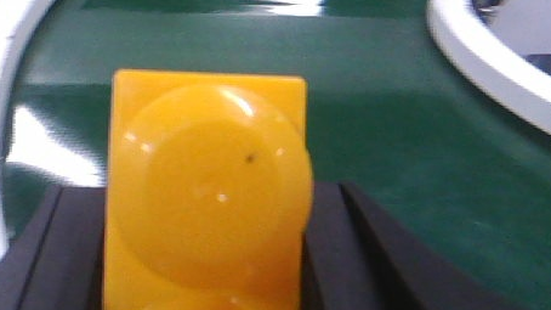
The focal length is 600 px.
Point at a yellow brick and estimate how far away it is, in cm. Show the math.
Position in the image: (208, 209)
Endpoints: (106, 223), (303, 232)
Size in the image = √((303 − 106)² + (232 − 223)²) = 197 px
Real size ≈ 3.2 cm
Distance from the camera = focal length × real size ÷ size in the image = 600 × 3.2 ÷ 197 = 9.7 cm
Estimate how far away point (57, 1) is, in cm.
82.3
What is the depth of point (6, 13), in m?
0.71
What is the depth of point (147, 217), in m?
0.09
